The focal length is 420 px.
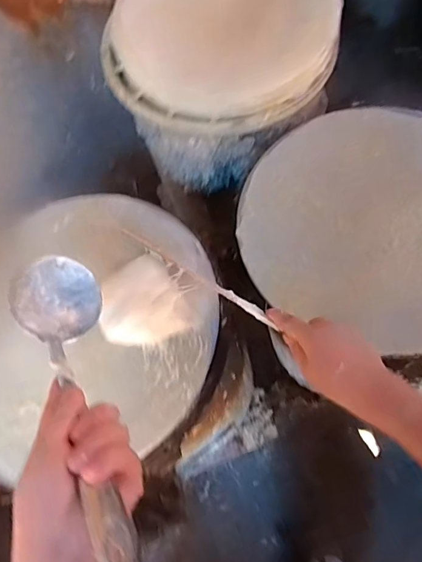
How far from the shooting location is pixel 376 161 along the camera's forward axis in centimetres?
58.1

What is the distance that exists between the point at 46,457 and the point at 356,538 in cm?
108.4

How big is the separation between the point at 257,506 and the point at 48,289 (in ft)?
3.345

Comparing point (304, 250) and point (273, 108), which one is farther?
point (273, 108)

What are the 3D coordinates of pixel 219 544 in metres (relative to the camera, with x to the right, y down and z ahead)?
(0.029, 0.753, 1.199)

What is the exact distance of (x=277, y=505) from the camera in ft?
3.873

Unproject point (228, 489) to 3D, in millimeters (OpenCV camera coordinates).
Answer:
(58, 611, 1229)

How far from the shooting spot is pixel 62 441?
282 mm

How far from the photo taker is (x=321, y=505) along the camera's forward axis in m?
1.128

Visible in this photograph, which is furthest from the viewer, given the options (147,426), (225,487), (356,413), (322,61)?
(225,487)

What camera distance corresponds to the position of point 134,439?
48.8 centimetres

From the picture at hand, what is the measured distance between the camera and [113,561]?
229 mm

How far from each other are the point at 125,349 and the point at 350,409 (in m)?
0.268

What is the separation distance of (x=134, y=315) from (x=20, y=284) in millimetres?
128

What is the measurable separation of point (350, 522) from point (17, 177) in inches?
45.62

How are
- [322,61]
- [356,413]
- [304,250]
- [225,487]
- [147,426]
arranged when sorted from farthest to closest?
1. [225,487]
2. [322,61]
3. [304,250]
4. [147,426]
5. [356,413]

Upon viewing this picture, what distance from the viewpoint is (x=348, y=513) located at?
1085 mm

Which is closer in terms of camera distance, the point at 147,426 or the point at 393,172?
the point at 147,426

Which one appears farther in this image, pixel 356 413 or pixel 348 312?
pixel 348 312

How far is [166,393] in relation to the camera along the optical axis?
0.489m

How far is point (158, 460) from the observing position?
1.619 feet

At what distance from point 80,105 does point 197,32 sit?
406 millimetres

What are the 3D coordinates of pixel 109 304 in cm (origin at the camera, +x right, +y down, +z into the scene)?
(-12.0, 2.9, 52.0)
